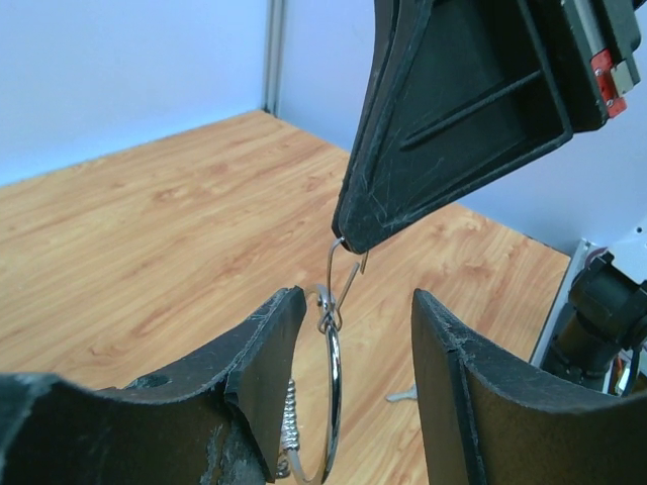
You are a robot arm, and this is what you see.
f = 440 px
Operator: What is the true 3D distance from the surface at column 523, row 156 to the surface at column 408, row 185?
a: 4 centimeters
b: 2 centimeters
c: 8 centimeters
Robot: a: 4 centimeters
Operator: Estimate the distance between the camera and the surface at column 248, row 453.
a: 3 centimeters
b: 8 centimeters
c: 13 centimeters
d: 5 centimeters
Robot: b: 8 centimeters
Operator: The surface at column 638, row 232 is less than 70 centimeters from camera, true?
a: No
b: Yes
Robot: b: Yes
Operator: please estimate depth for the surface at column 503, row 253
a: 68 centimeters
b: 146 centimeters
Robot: a: 68 centimeters
